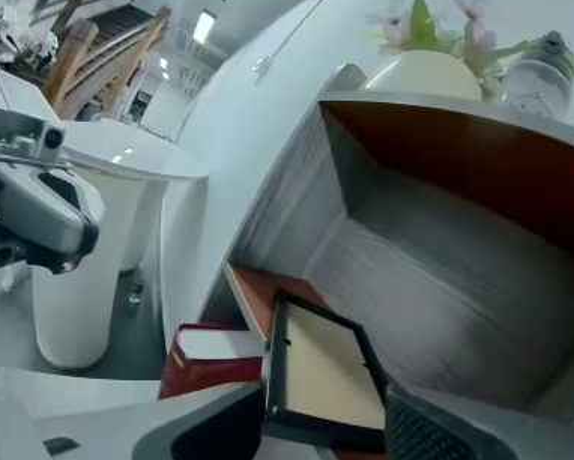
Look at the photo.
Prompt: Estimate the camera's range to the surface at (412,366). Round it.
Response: 17 centimetres

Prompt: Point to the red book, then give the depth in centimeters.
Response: (212,354), 20 centimetres

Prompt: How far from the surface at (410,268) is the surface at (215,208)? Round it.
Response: 68 centimetres

